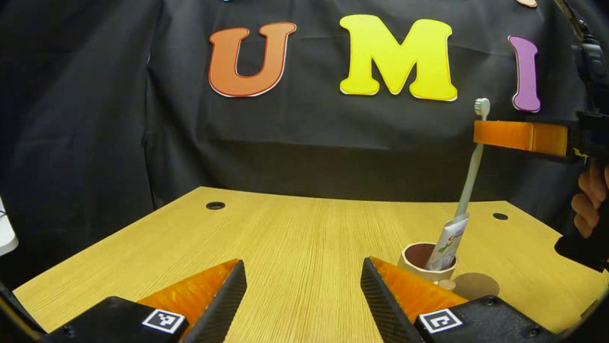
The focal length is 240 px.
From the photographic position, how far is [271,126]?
25.50 inches

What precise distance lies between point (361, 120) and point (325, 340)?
1.855ft

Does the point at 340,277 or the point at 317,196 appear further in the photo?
the point at 317,196

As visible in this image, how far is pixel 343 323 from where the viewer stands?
0.22 m

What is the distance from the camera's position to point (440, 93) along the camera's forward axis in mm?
551

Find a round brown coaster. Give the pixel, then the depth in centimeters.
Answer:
[477, 284], 24.8 centimeters

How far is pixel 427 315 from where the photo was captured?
2.66 inches

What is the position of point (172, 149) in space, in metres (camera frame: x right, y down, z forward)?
(-0.435, -0.078, 0.698)

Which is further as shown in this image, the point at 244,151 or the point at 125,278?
the point at 244,151

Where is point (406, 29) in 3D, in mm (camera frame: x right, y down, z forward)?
(293, -462, 523)

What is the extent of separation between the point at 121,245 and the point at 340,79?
687mm

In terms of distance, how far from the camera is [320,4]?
553 millimetres

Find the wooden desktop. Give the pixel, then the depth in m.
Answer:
[282, 243], 0.418 m

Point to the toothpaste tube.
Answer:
(449, 241)

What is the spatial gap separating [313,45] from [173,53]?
463 mm

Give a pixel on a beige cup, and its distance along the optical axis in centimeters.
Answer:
(421,258), 28.7 centimeters

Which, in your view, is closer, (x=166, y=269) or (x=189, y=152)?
(x=166, y=269)

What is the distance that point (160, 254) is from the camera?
0.34 m

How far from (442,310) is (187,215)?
0.55 metres

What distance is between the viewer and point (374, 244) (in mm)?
418

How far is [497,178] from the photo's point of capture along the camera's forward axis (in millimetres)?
572

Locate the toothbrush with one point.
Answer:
[469,172]
